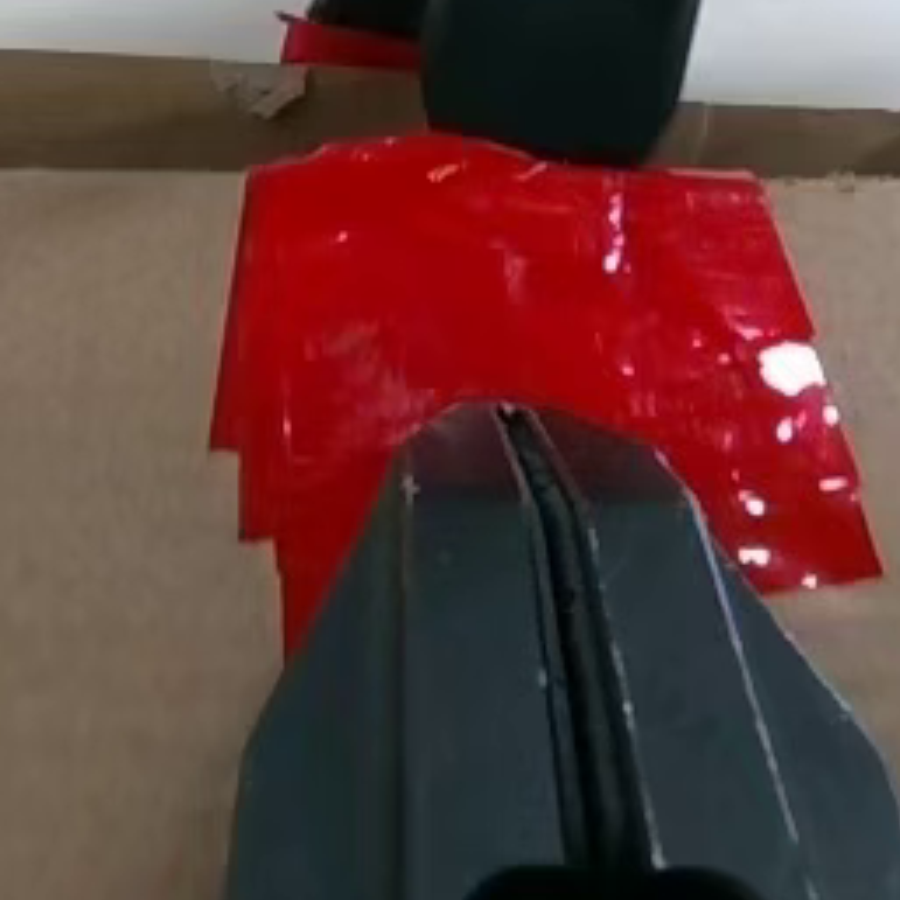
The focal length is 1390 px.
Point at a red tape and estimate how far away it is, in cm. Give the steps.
Position in the image: (418, 274)
Edge pixels: (215, 409), (809, 337)
Size in pixels = √((809 − 215)² + (409 − 337)²) = 598 px
Physical size ≈ 5.1 cm
Depth = focal length × physical size / size in pixels = 1390 × 5.1 / 598 = 11.9 cm
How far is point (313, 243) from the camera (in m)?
0.12
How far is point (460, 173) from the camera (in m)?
0.12
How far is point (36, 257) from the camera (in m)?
0.12
